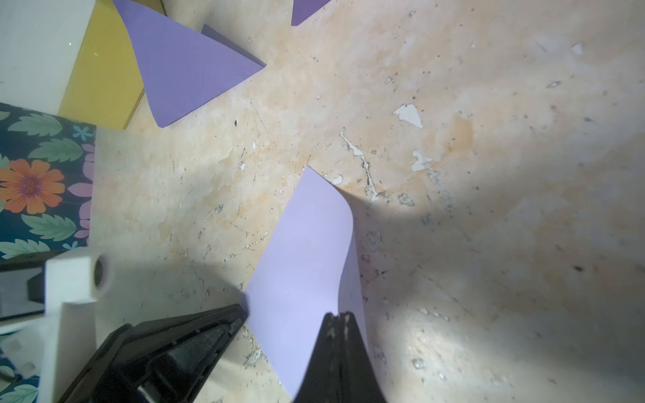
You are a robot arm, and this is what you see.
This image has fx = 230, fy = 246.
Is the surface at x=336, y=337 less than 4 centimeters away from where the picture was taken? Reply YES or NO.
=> NO.
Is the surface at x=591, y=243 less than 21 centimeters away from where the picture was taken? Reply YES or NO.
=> YES.
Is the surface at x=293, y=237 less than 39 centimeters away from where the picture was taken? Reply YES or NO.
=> YES.
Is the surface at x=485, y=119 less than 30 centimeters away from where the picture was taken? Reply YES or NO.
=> YES.
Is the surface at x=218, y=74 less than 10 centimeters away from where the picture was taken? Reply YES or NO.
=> NO.
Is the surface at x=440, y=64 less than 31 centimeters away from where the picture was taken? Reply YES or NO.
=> YES.
